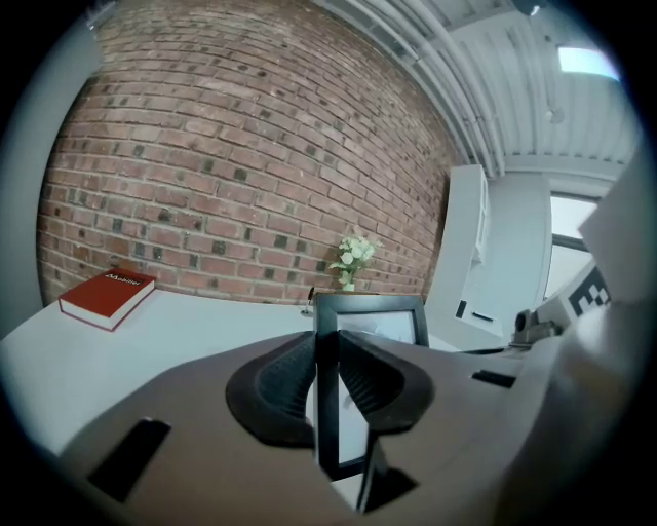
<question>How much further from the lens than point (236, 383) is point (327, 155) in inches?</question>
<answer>roughly 19.2 in</answer>
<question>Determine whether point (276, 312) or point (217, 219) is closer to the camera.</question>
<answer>point (217, 219)</answer>
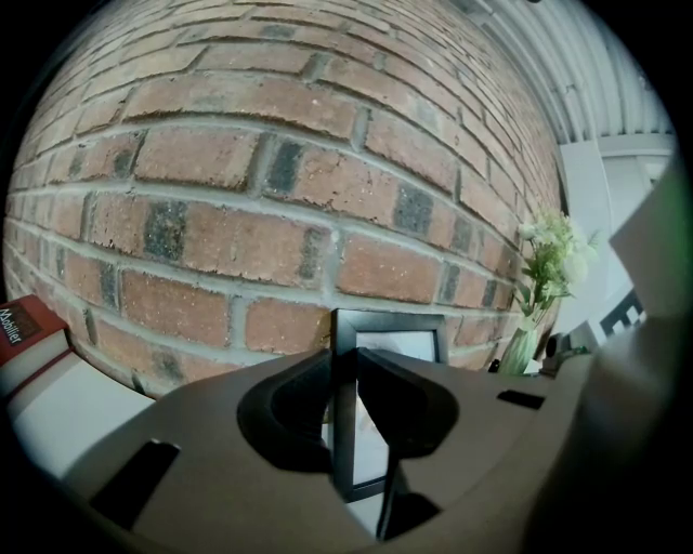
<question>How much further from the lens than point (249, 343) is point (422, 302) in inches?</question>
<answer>roughly 1.7 in</answer>
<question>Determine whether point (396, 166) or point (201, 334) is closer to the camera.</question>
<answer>point (201, 334)</answer>
